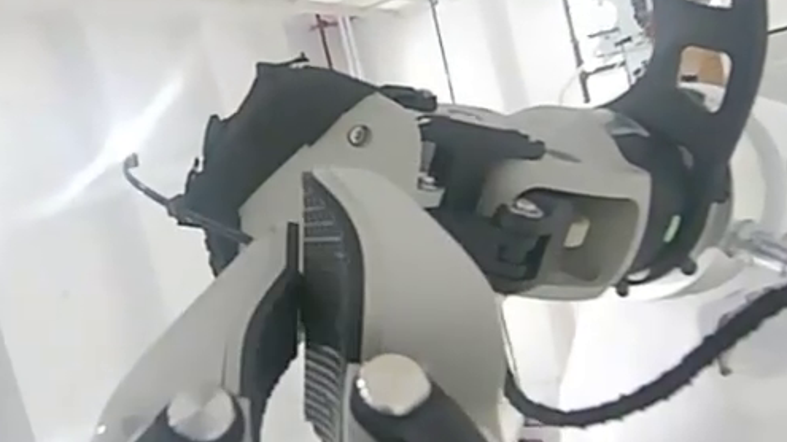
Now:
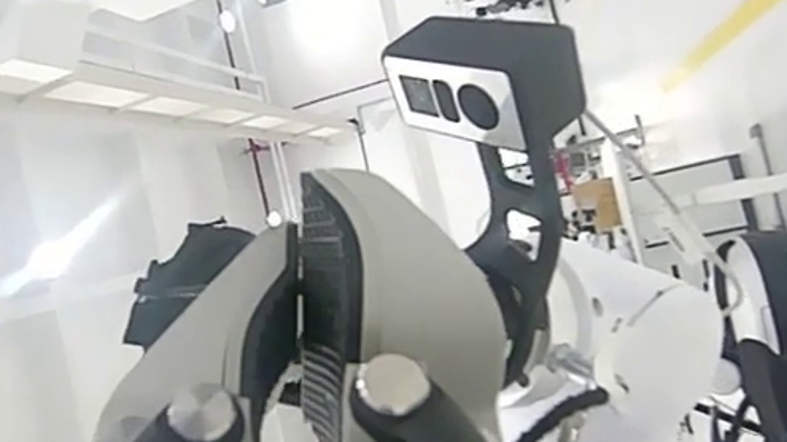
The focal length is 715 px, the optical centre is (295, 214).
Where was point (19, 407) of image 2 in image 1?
[105, 285]
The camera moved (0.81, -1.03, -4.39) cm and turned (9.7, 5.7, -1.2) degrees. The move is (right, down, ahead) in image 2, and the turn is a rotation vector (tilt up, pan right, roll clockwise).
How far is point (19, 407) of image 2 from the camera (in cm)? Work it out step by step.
Same point in image 1: (105, 285)
Lens distortion: small
Corrected for the turn = (105, 285) rotated by (-9.7, -5.7, 1.2) degrees = (16, 410)
Disparity in x = 16 - 19 = -3 px, too small to triangulate
Depth by eye: about 484.6 cm
